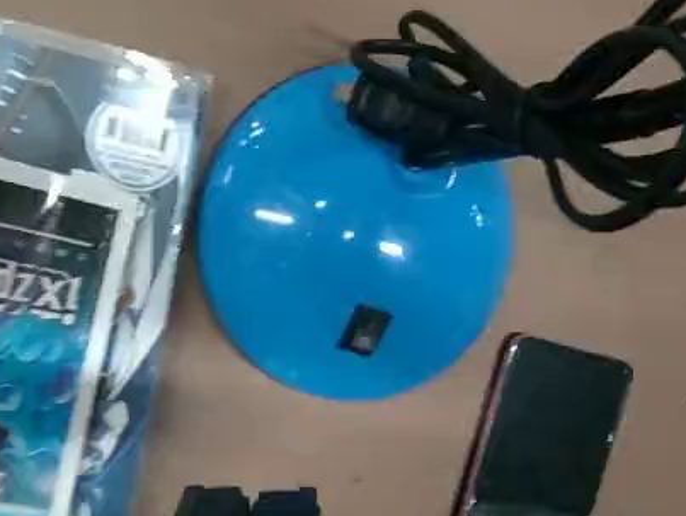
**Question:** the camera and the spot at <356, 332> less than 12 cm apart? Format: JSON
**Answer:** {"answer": false}

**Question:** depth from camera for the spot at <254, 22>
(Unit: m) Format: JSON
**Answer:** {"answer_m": 0.264}

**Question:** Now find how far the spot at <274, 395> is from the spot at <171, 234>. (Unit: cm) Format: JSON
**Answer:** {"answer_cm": 8.2}

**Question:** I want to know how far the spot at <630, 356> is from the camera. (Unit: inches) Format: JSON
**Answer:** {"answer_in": 13.4}

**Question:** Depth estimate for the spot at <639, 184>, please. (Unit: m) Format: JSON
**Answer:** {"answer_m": 0.157}

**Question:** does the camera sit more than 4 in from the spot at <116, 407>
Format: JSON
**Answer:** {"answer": true}

